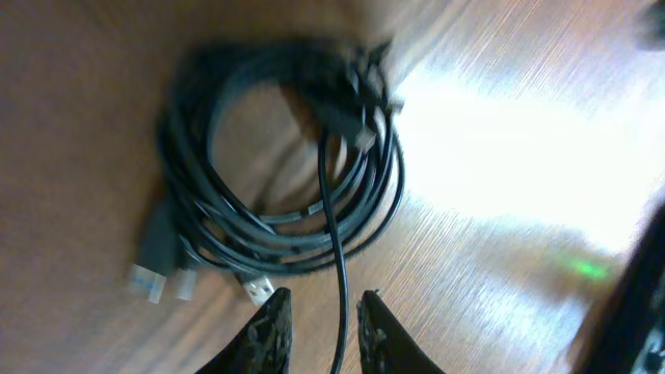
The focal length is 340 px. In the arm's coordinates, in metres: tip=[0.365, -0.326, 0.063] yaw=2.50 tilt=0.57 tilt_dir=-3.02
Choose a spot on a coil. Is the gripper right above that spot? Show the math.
Coil: at (281, 244)
Where the gripper would land: (272, 251)
Gap right in the image ≈ 0.003 m
Gap up in the image ≈ 0.002 m
Image right, in the arm's axes = (cos(yaw), sin(yaw)) = (cos(2.50), sin(2.50)) = (-0.801, 0.598)
Image up, in the arm's axes = (-sin(yaw), cos(yaw)) = (-0.598, -0.801)
Move = gap right × image right + gap up × image up = 0.003 × (-0.801, 0.598) + 0.002 × (-0.598, -0.801) = (-0.004, 0.000) m
Target = tip + move = (0.365, -0.326) + (-0.004, 0.000) = (0.361, -0.326) m
Distance to move = √((-0.004)² + 0.000²) = 0.004 m
Lined up (within 0.02 m)? 0.004 < 0.02, so yes
